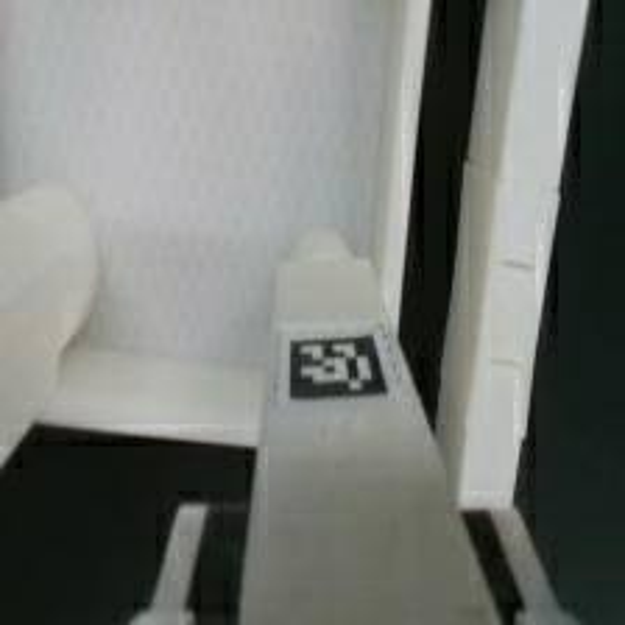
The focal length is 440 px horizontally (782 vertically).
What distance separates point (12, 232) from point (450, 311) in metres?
0.156

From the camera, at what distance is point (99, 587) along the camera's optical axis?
200 mm

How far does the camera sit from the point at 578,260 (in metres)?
0.181

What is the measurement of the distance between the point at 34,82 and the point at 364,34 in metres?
0.122

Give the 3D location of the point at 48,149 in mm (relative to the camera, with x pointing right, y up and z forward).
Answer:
(-101, 34, 167)

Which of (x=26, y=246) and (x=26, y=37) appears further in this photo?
(x=26, y=37)

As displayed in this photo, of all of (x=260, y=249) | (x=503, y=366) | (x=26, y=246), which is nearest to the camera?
(x=26, y=246)

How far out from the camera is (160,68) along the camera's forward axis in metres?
0.164

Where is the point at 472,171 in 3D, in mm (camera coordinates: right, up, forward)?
(59, 29, 167)

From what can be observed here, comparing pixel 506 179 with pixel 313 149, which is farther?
pixel 313 149

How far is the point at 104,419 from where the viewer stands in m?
0.158

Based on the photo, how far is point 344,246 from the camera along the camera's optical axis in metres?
0.170

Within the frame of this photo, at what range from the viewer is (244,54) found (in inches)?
6.47

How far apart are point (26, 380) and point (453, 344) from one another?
149 millimetres

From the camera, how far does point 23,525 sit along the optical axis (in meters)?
0.193

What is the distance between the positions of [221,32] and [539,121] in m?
0.111

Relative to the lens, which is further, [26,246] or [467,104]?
[467,104]

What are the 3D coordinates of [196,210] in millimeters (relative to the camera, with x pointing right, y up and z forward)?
(-47, 21, 173)

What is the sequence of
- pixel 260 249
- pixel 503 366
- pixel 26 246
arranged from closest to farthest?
pixel 26 246, pixel 503 366, pixel 260 249

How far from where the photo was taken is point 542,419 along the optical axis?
0.632ft

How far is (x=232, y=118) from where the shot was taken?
0.168m

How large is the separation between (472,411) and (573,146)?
0.073 meters

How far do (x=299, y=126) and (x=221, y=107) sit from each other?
3.0cm
